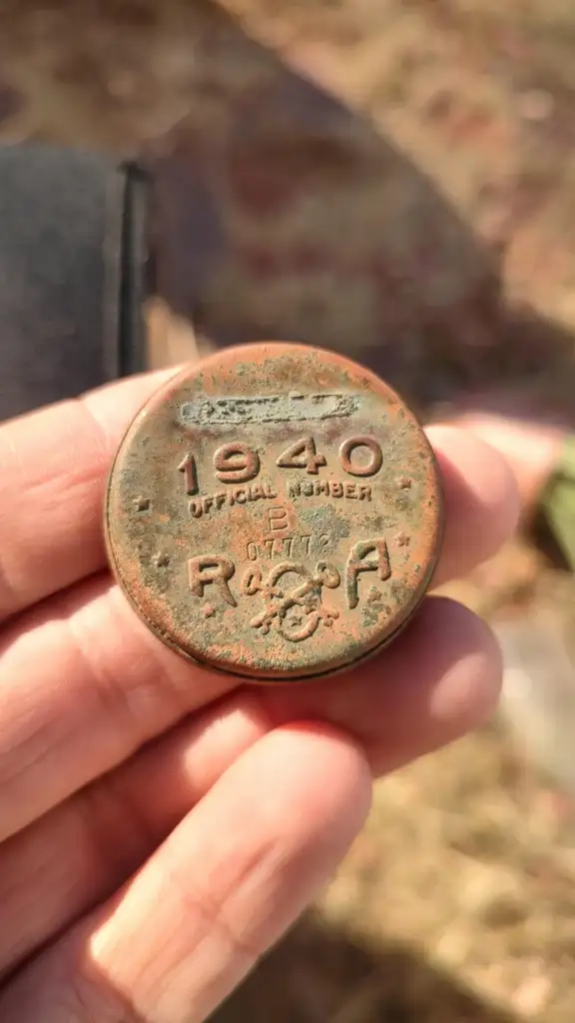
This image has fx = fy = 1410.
**Is it pixel <13, 403> or the round metal badge at <275, 511> that's farther from the camera?**
Pixel <13, 403>.

**Is pixel <225, 752> in excess of 8 inches from the lens?**
Nope.

**For this image, determine the depth of pixel <483, 487>. (Unit: inches) A rough figure will do.**
Approx. 7 inches.

**Find the distance between pixel <541, 720> and the camera. (Unit: inches) A rough figure will do.**
Approx. 9 inches.

